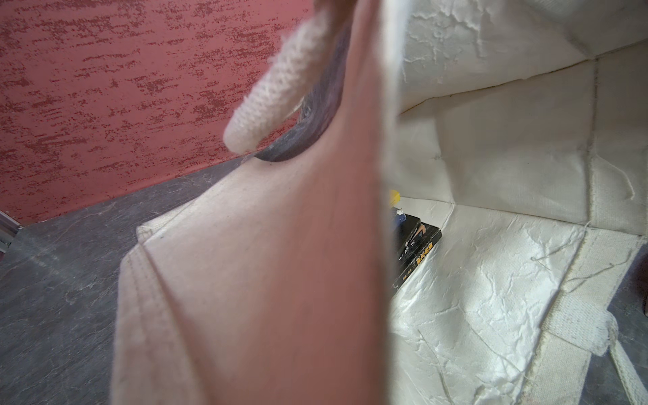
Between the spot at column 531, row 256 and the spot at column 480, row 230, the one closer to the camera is the spot at column 531, row 256.
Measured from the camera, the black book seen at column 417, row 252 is 0.296 metres away.
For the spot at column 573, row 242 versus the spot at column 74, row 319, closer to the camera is the spot at column 573, row 242.
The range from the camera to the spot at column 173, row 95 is 0.435 metres.
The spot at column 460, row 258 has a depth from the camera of 0.295 metres.
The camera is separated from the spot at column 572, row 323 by 0.230 metres.
